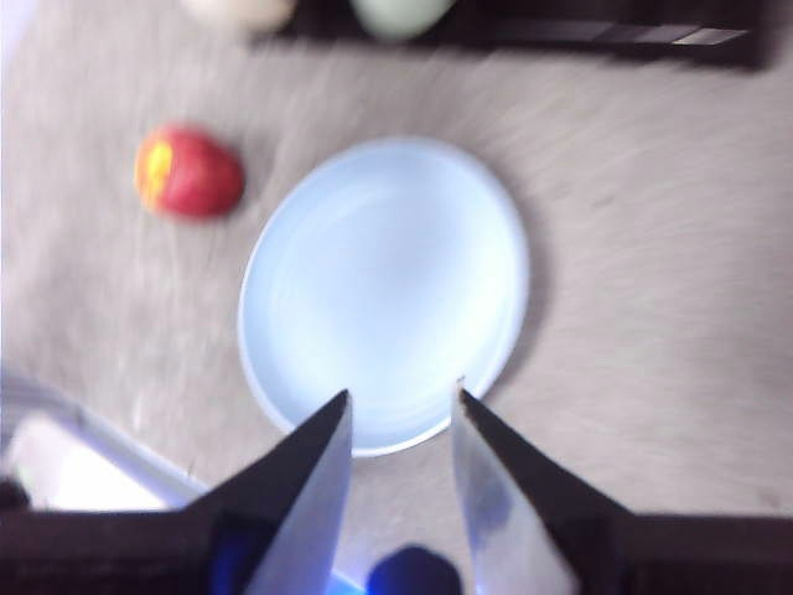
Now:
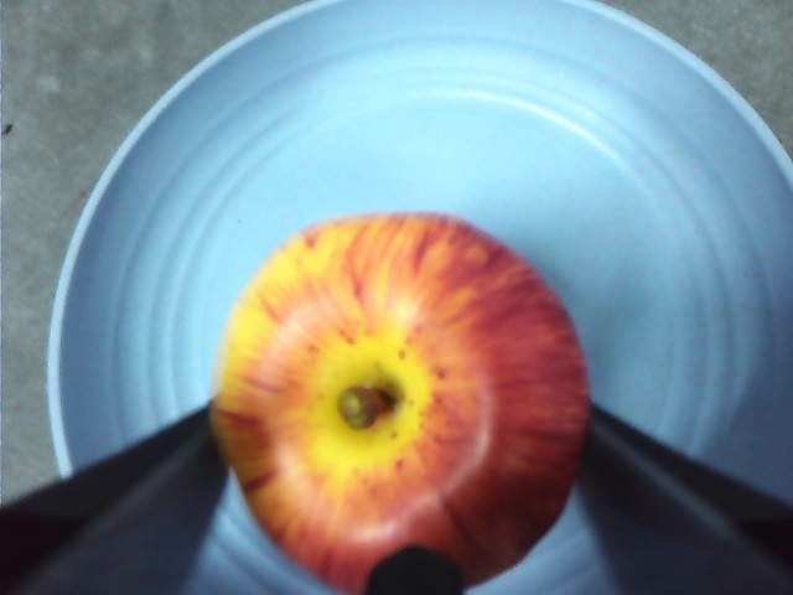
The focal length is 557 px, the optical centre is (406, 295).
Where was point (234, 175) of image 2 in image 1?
[298, 258]
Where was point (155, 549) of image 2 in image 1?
on the gripper
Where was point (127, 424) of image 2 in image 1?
[274, 368]
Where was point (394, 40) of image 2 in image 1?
[349, 181]
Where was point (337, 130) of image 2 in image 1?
[336, 226]
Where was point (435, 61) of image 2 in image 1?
[369, 184]
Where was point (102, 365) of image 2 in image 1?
[261, 347]
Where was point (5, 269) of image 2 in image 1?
[220, 322]
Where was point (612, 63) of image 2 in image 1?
[436, 166]
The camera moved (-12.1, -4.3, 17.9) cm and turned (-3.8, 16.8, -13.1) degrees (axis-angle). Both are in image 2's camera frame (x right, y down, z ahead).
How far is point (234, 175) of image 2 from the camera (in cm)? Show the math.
Match in image 1: (298, 258)
Lens distortion: small
With the camera's turn undone = (298, 258) rotated by (3.8, -16.8, 13.1) degrees = (130, 168)
Disparity in x = 130 − 234 = -104 px
Pixels from centre = 130 − 406 = -276 px
Depth = (focal length × move right − pixels from centre × move ahead) / disparity = (557 × (-12.1) − (-276) × 17.9) / (-104) = (-6739.7 − (-4940.4)) / (-104) = -1799.3 / (-104) = 17.3 cm
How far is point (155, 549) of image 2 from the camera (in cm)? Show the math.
Match in image 1: it moves with the camera, so can't triangulate
Estimated depth ≈ 9.4 cm
